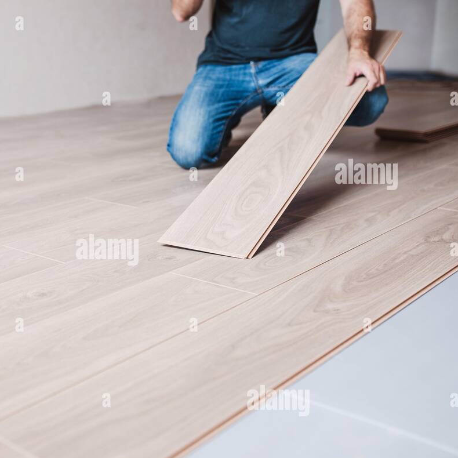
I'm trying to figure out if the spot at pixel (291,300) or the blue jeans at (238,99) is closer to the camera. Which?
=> The spot at pixel (291,300).
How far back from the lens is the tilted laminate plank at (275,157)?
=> Around 2.12 m.
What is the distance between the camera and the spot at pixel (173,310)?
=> Around 1.72 m.
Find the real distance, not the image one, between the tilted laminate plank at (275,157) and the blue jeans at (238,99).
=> Around 0.59 m.
